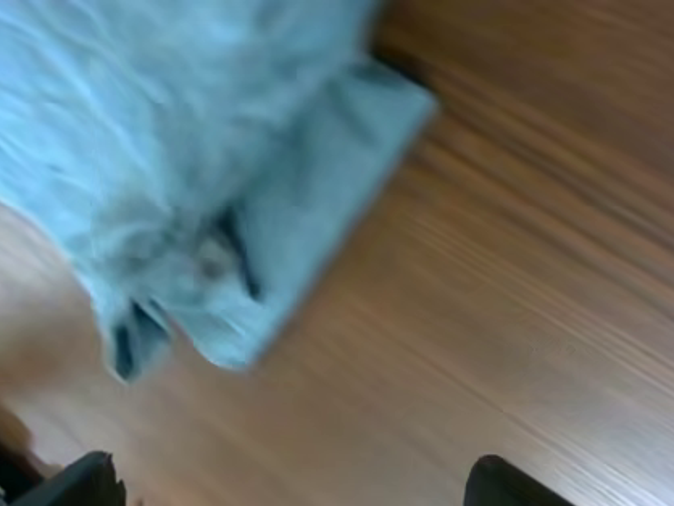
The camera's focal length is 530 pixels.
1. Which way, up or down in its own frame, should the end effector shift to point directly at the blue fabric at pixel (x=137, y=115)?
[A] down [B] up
[B]
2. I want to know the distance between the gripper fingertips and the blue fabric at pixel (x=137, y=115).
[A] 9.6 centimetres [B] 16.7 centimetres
[B]
